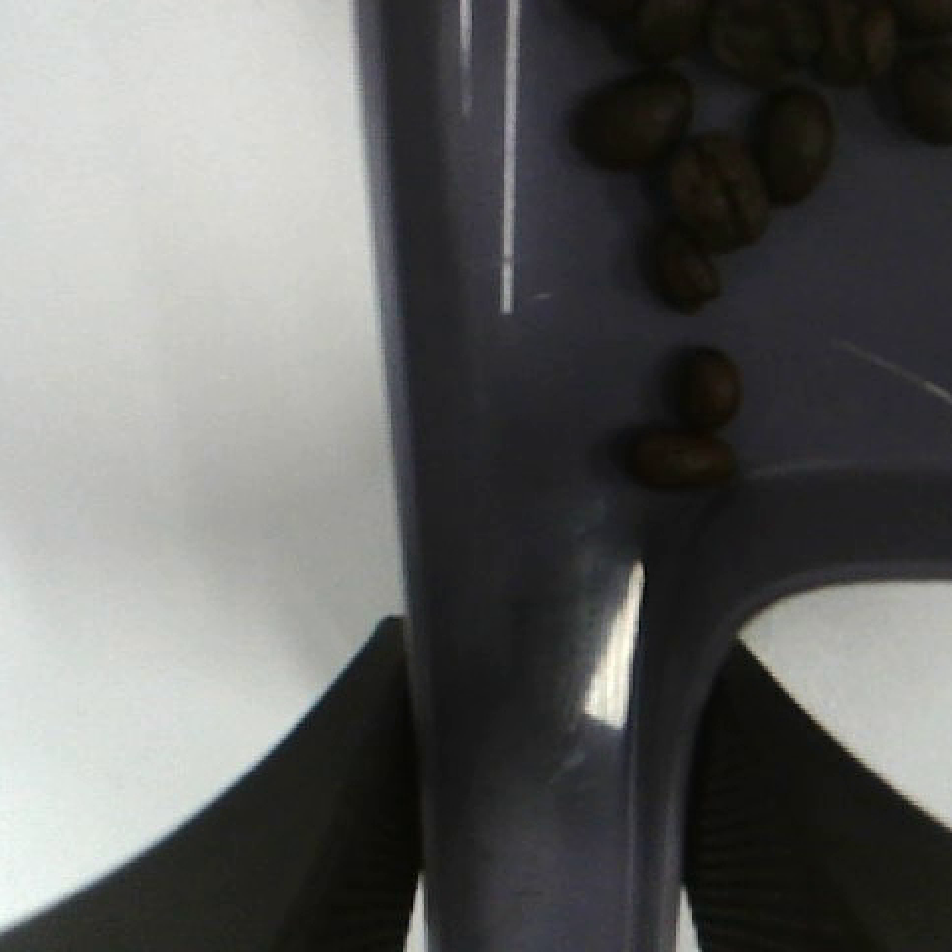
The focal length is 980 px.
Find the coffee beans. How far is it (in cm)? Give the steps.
Location: (792, 129)
Edge pixels: (795, 90), (795, 203)
Apparent span = 203 - 90 = 113 px
Physical span ≈ 1.2 cm
Depth = focal length × physical span / apparent span = 980 × 1.2 / 113 = 10.4 cm
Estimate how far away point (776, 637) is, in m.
0.128
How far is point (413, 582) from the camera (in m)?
0.132
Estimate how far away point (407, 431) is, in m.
0.123
